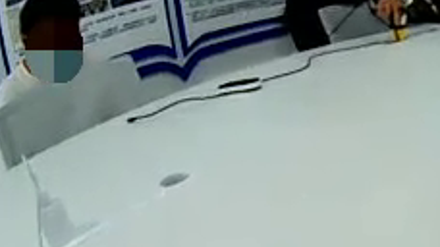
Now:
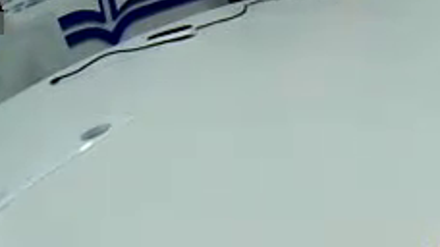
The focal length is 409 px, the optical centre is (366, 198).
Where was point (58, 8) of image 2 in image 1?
[132, 41]
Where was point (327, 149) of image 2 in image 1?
[364, 213]
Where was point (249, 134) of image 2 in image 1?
[305, 195]
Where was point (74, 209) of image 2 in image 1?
[159, 244]
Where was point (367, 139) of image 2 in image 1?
[397, 206]
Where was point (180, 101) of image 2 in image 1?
[249, 157]
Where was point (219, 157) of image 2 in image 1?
[279, 213]
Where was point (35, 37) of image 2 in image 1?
[113, 75]
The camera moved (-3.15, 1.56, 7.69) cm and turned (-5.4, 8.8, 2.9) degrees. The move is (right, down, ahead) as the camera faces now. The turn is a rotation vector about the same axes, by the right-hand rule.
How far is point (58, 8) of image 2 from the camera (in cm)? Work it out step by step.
Match in image 1: (132, 41)
Lens distortion: too large to triangulate
Depth by eye: about 142.5 cm
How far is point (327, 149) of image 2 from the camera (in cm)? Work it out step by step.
Match in image 1: (364, 213)
Lens distortion: small
With the camera's turn undone = (364, 213) rotated by (5.4, -8.8, -2.9) degrees = (300, 176)
Shift in x = 300 - 327 = -27 px
Pixels from centre = 300 - 366 = -66 px
Depth = (focal length * move right - pixels from centre * move ahead) / shift = (409 * (-3.15) - (-66) * 7.69) / (-27) = (-1288.35 - (-507.54)) / (-27) = -780.81 / (-27) = 28.9 cm
